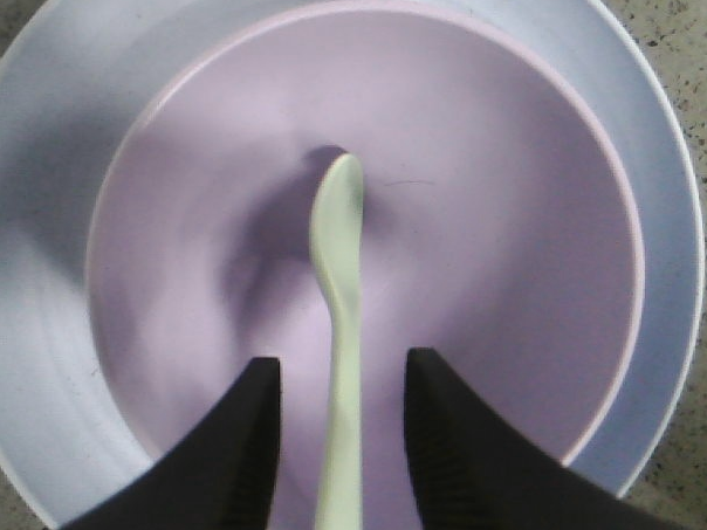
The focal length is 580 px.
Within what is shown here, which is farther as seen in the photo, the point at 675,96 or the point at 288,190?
the point at 675,96

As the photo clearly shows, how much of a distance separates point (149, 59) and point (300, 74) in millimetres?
60

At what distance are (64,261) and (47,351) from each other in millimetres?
28

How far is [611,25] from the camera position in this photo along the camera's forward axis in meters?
0.18

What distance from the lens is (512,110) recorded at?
0.531 feet

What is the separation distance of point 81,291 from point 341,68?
108 millimetres

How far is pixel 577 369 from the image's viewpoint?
0.530ft

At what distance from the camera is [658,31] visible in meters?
0.21

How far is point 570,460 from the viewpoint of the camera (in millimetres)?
154

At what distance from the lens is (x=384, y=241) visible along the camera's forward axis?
0.630 ft

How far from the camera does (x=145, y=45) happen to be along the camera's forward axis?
176 millimetres

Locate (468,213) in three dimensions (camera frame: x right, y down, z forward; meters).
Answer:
(0.038, -0.017, 0.191)

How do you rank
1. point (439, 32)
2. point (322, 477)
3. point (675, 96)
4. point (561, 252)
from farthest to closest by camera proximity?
point (675, 96)
point (561, 252)
point (439, 32)
point (322, 477)

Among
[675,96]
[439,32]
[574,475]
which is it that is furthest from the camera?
[675,96]

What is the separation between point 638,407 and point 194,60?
17.0 cm

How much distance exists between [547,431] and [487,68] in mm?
99

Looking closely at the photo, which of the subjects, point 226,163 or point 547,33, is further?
point 547,33

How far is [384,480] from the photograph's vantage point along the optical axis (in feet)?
0.55

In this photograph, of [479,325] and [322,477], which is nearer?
[322,477]

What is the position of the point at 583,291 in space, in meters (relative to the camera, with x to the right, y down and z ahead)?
(0.064, 0.007, 0.163)

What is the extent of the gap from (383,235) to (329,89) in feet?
0.17

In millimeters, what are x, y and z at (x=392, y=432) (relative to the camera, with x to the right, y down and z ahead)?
(12, 51, 180)

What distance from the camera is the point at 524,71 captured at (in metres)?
0.15
